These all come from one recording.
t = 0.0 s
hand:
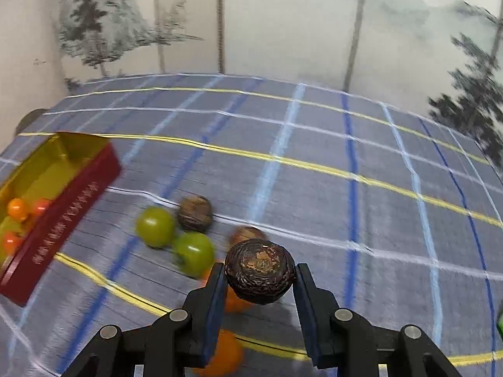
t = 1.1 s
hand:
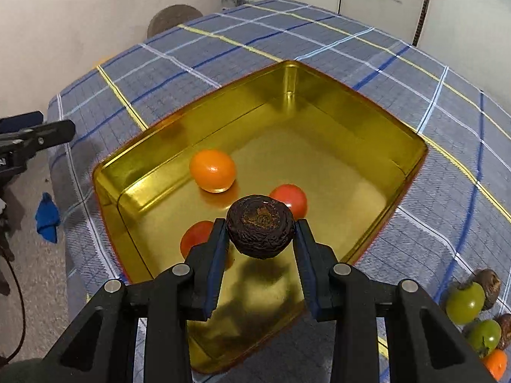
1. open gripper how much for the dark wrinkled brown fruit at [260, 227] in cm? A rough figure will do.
3 cm
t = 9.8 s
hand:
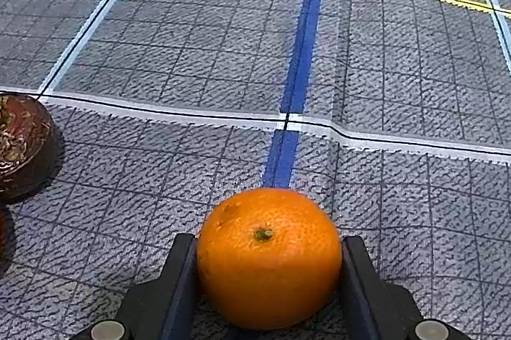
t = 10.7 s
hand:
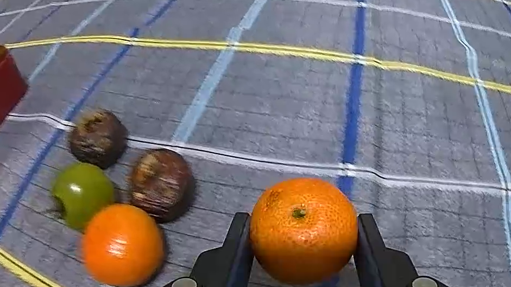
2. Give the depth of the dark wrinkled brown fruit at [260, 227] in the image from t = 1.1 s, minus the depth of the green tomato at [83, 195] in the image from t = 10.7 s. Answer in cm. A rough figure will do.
-3 cm
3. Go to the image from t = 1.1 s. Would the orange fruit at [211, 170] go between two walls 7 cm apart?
yes
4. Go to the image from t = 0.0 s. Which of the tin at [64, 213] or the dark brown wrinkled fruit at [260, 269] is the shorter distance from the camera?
the dark brown wrinkled fruit
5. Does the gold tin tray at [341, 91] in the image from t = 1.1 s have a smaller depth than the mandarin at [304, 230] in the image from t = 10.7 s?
no
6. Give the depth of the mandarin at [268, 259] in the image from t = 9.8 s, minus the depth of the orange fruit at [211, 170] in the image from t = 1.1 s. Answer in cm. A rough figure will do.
-8 cm
